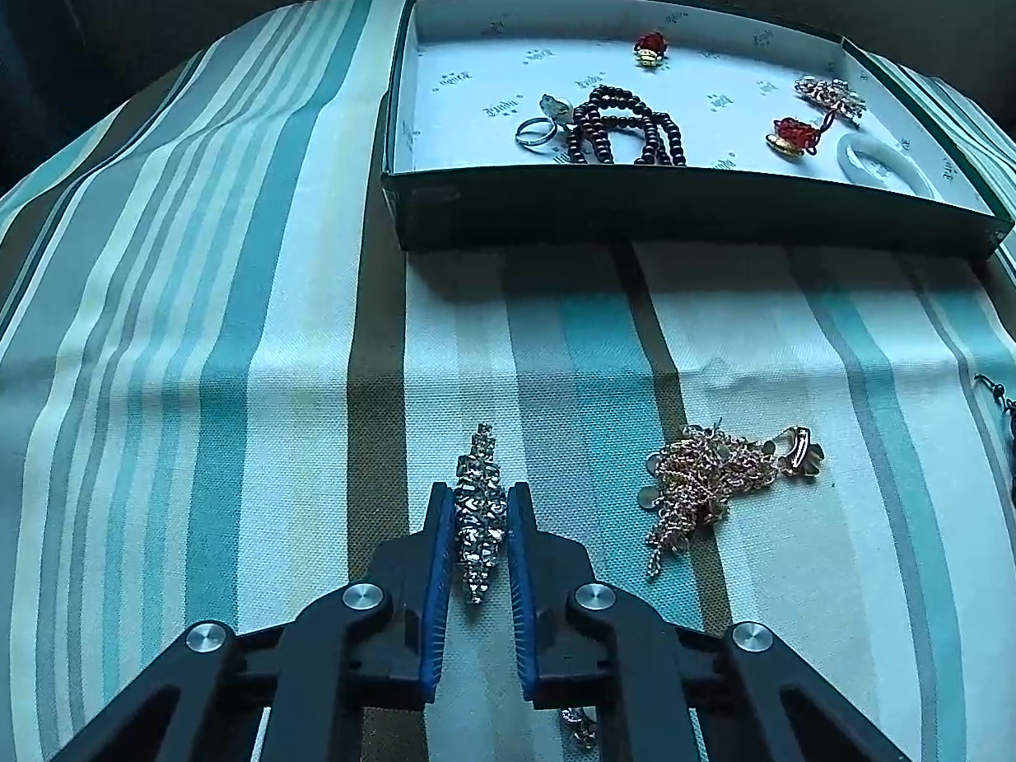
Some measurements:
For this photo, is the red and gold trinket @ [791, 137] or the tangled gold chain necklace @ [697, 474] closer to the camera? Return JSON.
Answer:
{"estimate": "tangled gold chain necklace"}
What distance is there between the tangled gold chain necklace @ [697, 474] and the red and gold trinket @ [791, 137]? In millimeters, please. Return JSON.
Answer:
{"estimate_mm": 195}
